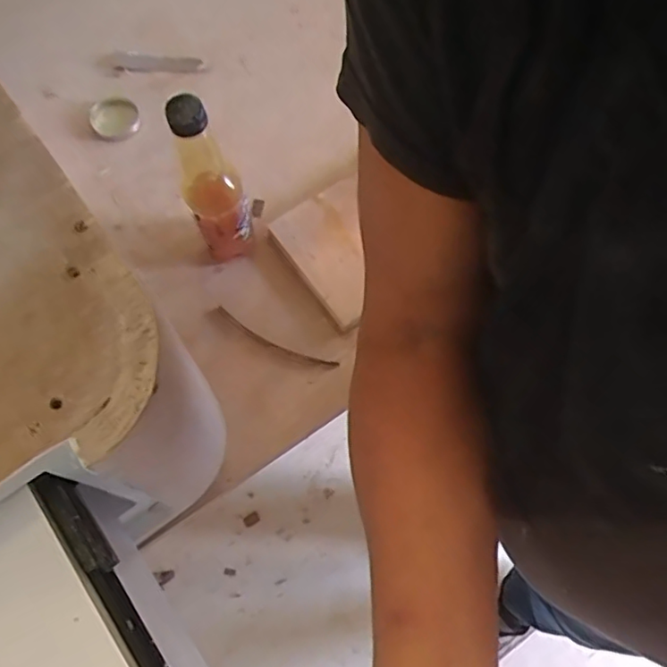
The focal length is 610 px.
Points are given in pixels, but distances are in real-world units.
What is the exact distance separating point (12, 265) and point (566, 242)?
30.6cm

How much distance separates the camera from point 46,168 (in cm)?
38.1

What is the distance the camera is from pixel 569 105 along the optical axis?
0.186 m

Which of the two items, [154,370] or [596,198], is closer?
[596,198]

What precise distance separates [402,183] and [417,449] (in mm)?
141

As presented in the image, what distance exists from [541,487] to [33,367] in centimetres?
27.4

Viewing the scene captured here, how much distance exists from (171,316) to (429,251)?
40.0 cm

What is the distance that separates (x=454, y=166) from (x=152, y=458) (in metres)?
0.264

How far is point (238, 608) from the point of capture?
1.257 metres

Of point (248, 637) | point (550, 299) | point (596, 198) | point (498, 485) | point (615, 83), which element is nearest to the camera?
point (615, 83)

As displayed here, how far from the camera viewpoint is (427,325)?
0.319 metres

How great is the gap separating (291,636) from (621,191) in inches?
49.78

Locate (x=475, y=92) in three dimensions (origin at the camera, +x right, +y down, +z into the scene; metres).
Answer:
(0.051, -0.086, 0.217)

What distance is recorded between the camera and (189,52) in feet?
3.097

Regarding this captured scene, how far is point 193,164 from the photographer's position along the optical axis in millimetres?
544

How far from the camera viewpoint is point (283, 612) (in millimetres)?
1263

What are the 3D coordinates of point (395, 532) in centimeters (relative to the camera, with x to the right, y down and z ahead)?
(3.3, 10.7, 32.6)

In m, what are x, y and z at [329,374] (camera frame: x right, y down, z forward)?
(-0.004, 0.040, 0.604)

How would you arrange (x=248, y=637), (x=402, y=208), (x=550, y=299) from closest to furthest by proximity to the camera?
(x=550, y=299) < (x=402, y=208) < (x=248, y=637)

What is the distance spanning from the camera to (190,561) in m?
1.265

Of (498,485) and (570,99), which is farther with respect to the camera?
(498,485)

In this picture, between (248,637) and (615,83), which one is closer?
(615,83)

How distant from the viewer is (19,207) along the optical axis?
0.379 metres
